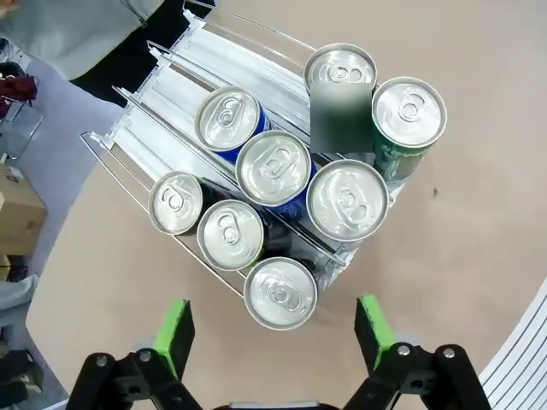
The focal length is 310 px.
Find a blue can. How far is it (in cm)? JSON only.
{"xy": [231, 115], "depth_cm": 21.4}
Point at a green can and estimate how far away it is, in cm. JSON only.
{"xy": [408, 110], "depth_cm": 18.3}
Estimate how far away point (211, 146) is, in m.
0.216
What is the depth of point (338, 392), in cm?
30.4
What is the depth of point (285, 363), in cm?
32.2
